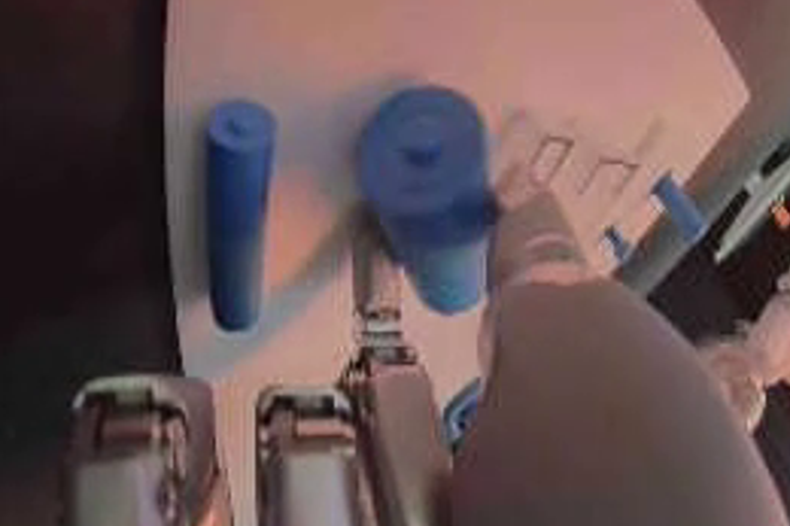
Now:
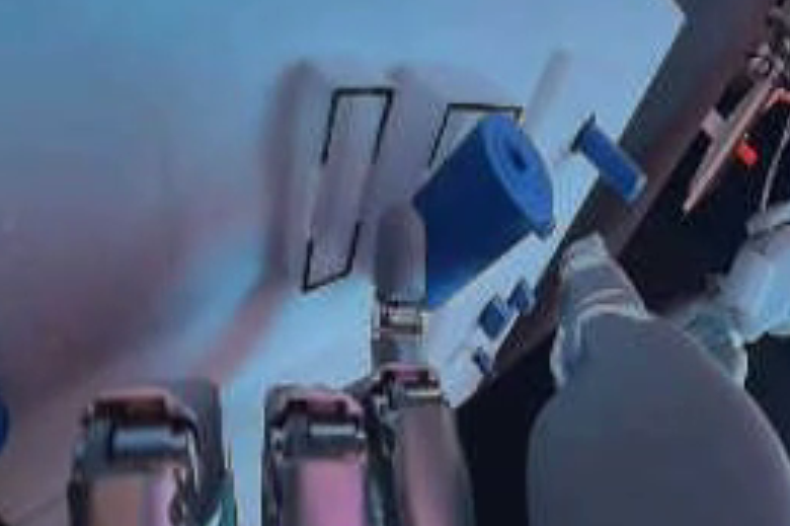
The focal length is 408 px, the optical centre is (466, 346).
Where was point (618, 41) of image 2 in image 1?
[699, 113]
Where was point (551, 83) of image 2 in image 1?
[651, 139]
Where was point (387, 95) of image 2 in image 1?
[573, 138]
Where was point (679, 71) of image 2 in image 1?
[737, 137]
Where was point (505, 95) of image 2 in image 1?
[622, 145]
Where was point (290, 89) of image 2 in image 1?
[514, 116]
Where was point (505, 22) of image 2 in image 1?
[636, 96]
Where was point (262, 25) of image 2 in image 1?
[516, 71]
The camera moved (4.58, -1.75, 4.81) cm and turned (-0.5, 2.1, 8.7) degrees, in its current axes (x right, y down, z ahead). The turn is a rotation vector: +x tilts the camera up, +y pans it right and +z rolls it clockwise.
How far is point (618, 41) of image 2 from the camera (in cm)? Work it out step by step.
Match in image 1: (699, 113)
Lens distortion: too large to triangulate
Depth ≈ 18.9 cm
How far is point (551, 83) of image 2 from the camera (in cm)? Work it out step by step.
Match in image 1: (651, 139)
Lens distortion: too large to triangulate
Depth ≈ 17.0 cm
